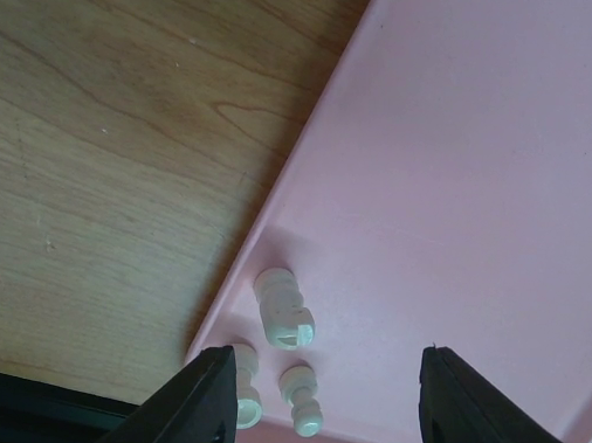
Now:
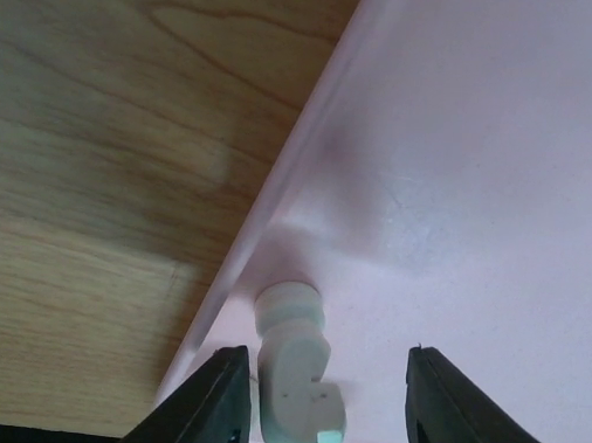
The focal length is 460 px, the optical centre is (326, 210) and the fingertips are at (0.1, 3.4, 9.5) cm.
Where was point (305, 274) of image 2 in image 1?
[288, 263]
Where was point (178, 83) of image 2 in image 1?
[225, 143]
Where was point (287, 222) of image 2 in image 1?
[278, 226]
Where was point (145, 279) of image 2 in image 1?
[190, 265]
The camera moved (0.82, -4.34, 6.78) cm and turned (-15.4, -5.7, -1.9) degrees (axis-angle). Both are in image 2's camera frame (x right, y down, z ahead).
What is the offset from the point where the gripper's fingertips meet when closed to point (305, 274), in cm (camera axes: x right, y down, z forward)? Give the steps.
Match in image 1: (288, 263)
Lens distortion: small
Without the rotation = (288, 263) rotated by (15.4, 5.7, 1.9) degrees = (334, 138)
Disparity in y = 138 - 274 = -136 px
Pixels from centre = 138 - 210 = -72 px
Depth = (focal length · move down - pixels from centre · move ahead) / disparity = (460 · (-4.34) - (-72) · 6.78) / (-136) = (-1996.4 - (-488.16)) / (-136) = -1508.24 / (-136) = 11.1 cm
Right of the camera = (x - centre x) · depth / focal length = (305 - 326) · 11.1 / 460 = -0.5 cm
Down from the camera = (y - centre y) · depth / focal length = (274 - 210) · 11.1 / 460 = 1.5 cm
Offset = (right, down, depth) - fingertips = (-0.5, 1.5, 11.1) - (0.1, 3.4, 9.5) = (-0.6, -1.9, 1.6) cm
Would the fingertips close on that exact spot? no
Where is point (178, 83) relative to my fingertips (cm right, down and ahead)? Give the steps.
Match in image 1: (225, 143)
Lens distortion: small
Without the rotation = (225, 143) rotated by (15.4, 5.7, 1.9) degrees = (271, 8)
Disparity in x = 271 - 178 = 93 px
Pixels from centre = 271 - 326 = -55 px
Depth = (focal length · move right - pixels from centre · move ahead) / disparity = (460 · 0.82 - (-55) · 6.78) / 93 = (377.2 - (-372.9)) / 93 = 750.1 / 93 = 8.1 cm
Right of the camera = (x - centre x) · depth / focal length = (178 - 326) · 8.1 / 460 = -2.6 cm
Down from the camera = (y - centre y) · depth / focal length = (83 - 210) · 8.1 / 460 = -2.2 cm
Offset = (right, down, depth) - fingertips = (-2.6, -2.2, 8.1) - (0.1, 3.4, 9.5) = (-2.7, -5.6, -1.4) cm
Would the fingertips close on that exact spot? no
